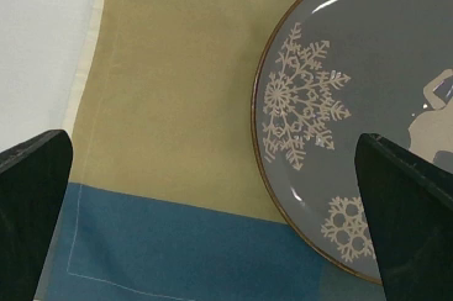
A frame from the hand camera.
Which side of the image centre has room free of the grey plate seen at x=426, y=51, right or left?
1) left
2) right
1)
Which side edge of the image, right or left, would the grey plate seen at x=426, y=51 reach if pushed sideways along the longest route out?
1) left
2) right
1)
